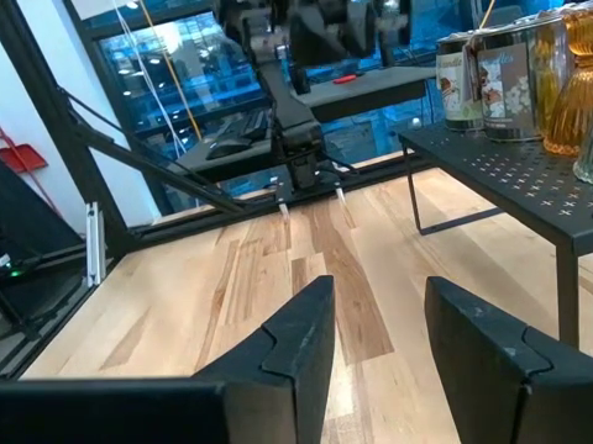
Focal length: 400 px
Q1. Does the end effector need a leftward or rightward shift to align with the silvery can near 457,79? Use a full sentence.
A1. The side of the gripper that the silvery can near 457,79 is on is the right.

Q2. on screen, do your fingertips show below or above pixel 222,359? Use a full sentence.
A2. The fingertips appear above pixel 222,359 in the picture.

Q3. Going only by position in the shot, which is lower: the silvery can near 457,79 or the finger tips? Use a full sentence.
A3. In the shot, the finger tips appear lower than the silvery can near 457,79.

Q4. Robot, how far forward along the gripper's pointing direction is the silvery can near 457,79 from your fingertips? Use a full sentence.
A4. Measured along the approach axis, the fingertips are short of the silvery can near 457,79 by 297mm.

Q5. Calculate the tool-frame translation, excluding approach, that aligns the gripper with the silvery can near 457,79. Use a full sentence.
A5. The alignment correction needed for the silvery can near 457,79 in the gripper's frame is 89mm to the right and 51mm up.

